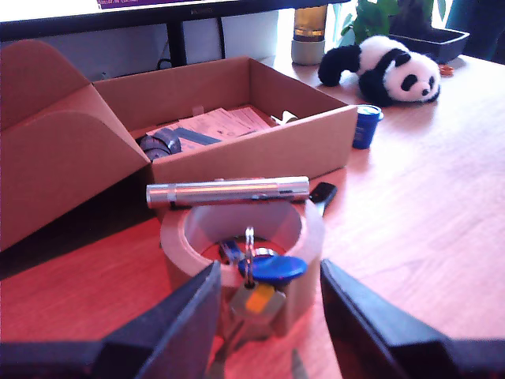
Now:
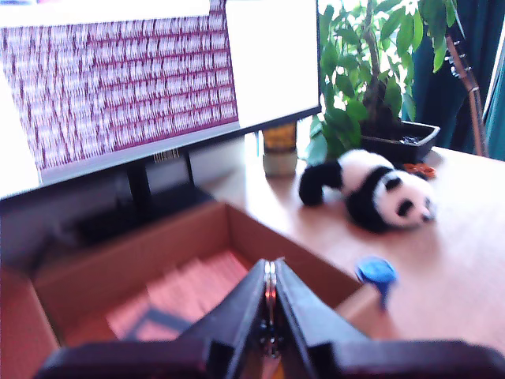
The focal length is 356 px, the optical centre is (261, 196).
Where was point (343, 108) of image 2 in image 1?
[375, 1]
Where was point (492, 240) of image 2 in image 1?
[484, 119]
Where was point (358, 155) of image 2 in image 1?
[379, 39]
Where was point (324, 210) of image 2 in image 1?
[339, 89]
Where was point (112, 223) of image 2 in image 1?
hidden
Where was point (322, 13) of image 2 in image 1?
out of view
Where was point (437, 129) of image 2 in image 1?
[467, 34]
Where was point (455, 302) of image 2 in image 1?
[430, 150]
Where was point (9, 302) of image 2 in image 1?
[76, 90]
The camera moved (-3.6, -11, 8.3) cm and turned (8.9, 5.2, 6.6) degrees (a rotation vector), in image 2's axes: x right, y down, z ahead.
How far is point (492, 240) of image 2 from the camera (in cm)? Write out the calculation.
In image 1: (484, 119)
Lens distortion: small
Corrected for the turn = (484, 119) rotated by (-8.9, -5.2, -6.6) degrees = (430, 156)
Shift in y = 156 - 240 = -84 px
Pixels from centre = 156 - 196 = -40 px
Depth = (focal length * move down - pixels from centre * move ahead) / shift = (356 * (-11) - (-40) * 8.3) / (-84) = (-3916 - (-332)) / (-84) = -3584 / (-84) = 42.7 cm
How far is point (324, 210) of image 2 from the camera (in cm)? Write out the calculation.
In image 1: (339, 89)
Lens distortion: small
Corrected for the turn = (339, 89) rotated by (-8.9, -5.2, -6.6) degrees = (295, 142)
Shift in y = 142 - 210 = -68 px
Pixels from centre = 142 - 196 = -54 px
Depth = (focal length * move down - pixels from centre * move ahead) / shift = (356 * (-11) - (-54) * 8.3) / (-68) = (-3916 - (-448.2)) / (-68) = -3467.8 / (-68) = 51.0 cm
